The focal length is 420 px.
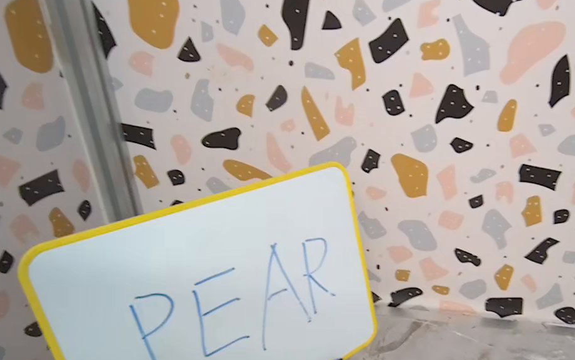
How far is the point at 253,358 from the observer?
1.342 feet

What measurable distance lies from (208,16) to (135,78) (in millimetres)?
114

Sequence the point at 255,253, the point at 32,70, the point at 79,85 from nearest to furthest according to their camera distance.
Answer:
the point at 255,253
the point at 32,70
the point at 79,85

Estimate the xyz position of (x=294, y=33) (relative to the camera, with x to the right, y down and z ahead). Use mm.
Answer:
(14, -143, 492)

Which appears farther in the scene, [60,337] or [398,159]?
[398,159]

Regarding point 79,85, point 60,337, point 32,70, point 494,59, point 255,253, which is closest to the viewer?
point 60,337

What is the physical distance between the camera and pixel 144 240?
0.37m

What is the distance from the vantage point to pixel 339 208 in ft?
1.51

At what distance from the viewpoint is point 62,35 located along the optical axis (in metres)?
0.52

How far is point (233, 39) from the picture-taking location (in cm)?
51.1

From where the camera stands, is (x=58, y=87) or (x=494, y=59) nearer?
(x=494, y=59)

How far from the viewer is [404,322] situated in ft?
1.73

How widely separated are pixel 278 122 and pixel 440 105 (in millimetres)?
192

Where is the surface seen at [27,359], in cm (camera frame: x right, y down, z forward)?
(-25.7, 17.3, 47.0)

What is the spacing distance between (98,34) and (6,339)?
0.31m

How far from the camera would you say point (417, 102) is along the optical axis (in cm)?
48.4

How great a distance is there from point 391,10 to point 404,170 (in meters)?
0.17

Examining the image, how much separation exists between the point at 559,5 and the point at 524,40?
1.68 inches

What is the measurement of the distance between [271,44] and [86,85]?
20.4 centimetres

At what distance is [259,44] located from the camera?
506mm

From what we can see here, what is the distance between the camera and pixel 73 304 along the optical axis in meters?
0.34

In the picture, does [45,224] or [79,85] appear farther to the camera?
[79,85]

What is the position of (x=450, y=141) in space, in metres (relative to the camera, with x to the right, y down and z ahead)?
(0.196, -0.044, 0.491)
